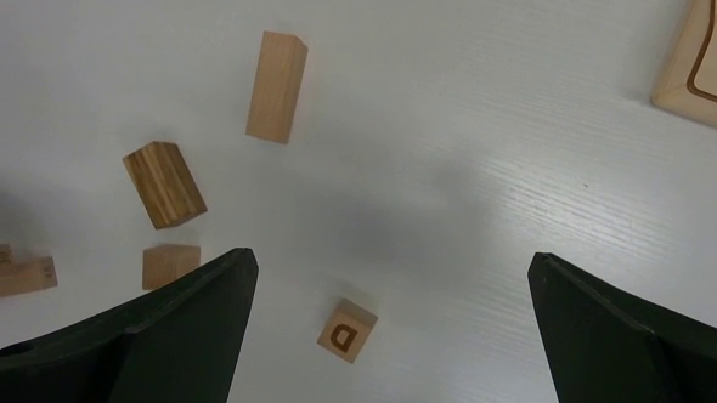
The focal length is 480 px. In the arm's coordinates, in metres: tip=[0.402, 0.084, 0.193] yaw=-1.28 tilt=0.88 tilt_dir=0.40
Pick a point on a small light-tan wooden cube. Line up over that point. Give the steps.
Small light-tan wooden cube: at (346, 331)
Where the gripper would land: (427, 227)
Gap right in the picture: about -0.055 m
Gap up in the picture: about -0.072 m
Picture right, in the arm's axes = (cos(yaw), sin(yaw)) = (cos(-1.28), sin(-1.28)) = (0.287, -0.958)
Picture up, in the arm's axes = (-sin(yaw), cos(yaw)) = (0.958, 0.287)
Move = gap right * picture right + gap up * picture up = -0.055 * (0.287, -0.958) + (-0.072) * (0.958, 0.287) = (-0.085, 0.032) m
Target = tip + move = (0.402, 0.084) + (-0.085, 0.032) = (0.317, 0.116) m
Length of the move = sqrt((-0.085)^2 + 0.032^2) = 0.091 m
Lined up to begin with (within 0.02 m)? 0.091 >= 0.02, so no
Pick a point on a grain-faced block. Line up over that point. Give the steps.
Grain-faced block: at (168, 192)
Where the gripper would land: (427, 227)
Gap right in the picture: about -0.186 m
Gap up in the picture: about 0.027 m
Picture right, in the arm's axes = (cos(yaw), sin(yaw)) = (cos(-1.28), sin(-1.28)) = (0.287, -0.958)
Picture up, in the arm's axes = (-sin(yaw), cos(yaw)) = (0.958, 0.287)
Move = gap right * picture right + gap up * picture up = -0.186 * (0.287, -0.958) + 0.027 * (0.958, 0.287) = (-0.028, 0.186) m
Target = tip + move = (0.402, 0.084) + (-0.028, 0.186) = (0.374, 0.270) m
Length of the move = sqrt((-0.028)^2 + 0.186^2) = 0.188 m
Lined up to begin with (within 0.02 m)? 0.188 >= 0.02, so no
